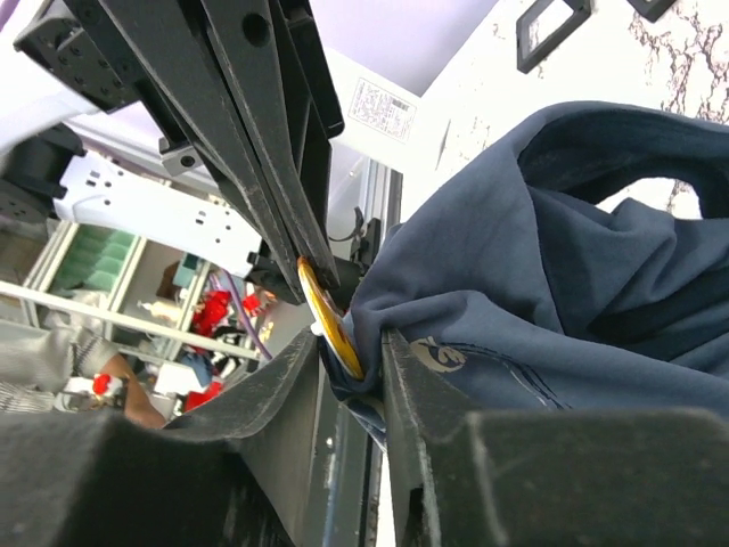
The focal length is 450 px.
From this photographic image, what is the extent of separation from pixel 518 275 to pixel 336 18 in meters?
0.532

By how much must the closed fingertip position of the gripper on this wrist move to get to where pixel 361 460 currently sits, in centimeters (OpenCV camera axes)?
(0.0, 16.2, 29.0)

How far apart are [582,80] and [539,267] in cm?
24.1

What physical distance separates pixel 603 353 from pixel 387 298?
7.3 cm

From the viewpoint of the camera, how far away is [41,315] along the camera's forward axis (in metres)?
1.983

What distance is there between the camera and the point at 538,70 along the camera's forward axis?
15.16 inches

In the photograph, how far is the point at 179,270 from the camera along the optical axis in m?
2.285

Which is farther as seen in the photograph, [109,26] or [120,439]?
[109,26]

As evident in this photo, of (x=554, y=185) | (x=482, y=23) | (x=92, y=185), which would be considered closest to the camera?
(x=554, y=185)

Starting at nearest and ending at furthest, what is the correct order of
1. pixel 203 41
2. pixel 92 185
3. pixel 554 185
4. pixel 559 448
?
pixel 559 448 → pixel 203 41 → pixel 554 185 → pixel 92 185

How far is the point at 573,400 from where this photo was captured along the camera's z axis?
0.147 m

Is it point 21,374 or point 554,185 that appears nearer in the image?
point 554,185

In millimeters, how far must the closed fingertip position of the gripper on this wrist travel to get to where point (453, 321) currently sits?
36

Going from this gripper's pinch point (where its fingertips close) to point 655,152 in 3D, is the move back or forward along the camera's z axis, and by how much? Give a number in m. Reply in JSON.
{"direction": "forward", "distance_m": 0.024}

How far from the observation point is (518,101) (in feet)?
1.300

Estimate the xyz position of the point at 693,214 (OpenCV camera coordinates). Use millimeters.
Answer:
(164, -31, 222)

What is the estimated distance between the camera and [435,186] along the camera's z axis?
1.598 feet

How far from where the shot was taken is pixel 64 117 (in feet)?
0.975

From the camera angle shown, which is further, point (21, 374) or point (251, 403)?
point (21, 374)

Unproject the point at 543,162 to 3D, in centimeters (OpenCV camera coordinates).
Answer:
(7.1, -4.6, 17.9)

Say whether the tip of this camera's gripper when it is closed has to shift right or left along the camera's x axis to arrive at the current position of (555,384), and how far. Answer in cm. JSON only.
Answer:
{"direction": "right", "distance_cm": 6.9}

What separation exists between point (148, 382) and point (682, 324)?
8.349 ft

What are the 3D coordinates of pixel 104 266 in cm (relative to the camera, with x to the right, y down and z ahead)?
(-124.7, -4.7, 210.0)

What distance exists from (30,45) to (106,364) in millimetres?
1019

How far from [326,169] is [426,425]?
0.134m

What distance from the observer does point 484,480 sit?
0.032 metres

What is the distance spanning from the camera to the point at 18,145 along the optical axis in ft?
1.316
